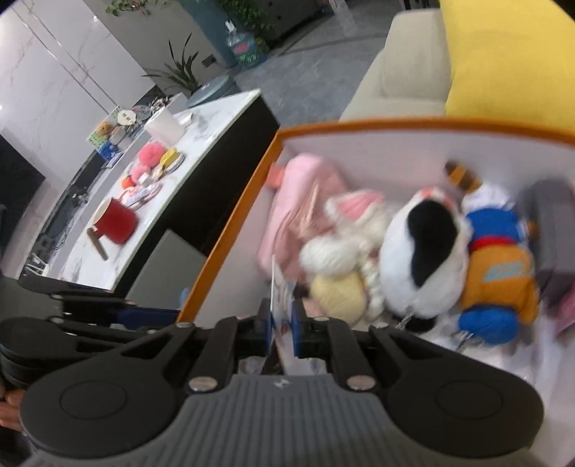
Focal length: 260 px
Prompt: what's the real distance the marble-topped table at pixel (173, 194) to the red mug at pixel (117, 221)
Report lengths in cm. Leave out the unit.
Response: 14.7

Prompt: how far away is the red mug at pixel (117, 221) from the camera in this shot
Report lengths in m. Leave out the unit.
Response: 0.527

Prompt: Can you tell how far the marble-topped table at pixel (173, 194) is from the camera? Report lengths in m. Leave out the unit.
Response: 0.568

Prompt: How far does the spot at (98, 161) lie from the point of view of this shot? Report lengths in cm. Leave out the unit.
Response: 162.7

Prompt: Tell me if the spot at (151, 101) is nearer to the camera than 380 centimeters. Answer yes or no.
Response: Yes.

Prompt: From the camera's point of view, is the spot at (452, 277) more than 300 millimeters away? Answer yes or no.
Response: No.

